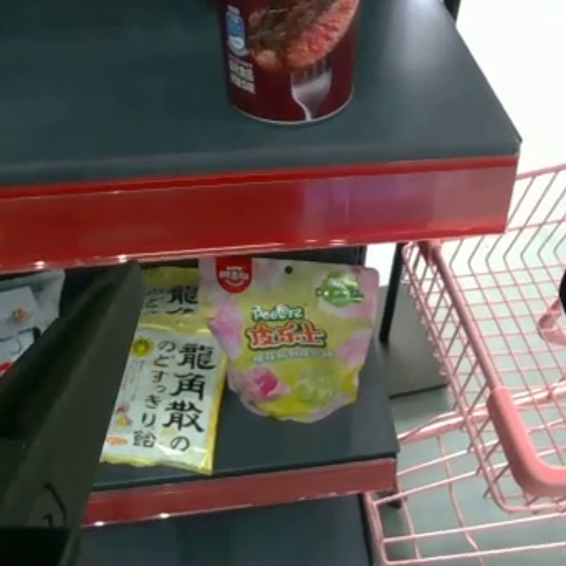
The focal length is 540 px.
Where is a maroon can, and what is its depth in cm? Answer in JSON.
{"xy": [288, 38], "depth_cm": 24.3}
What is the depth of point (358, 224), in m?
0.292
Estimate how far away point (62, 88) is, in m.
0.294
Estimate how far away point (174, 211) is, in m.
0.265
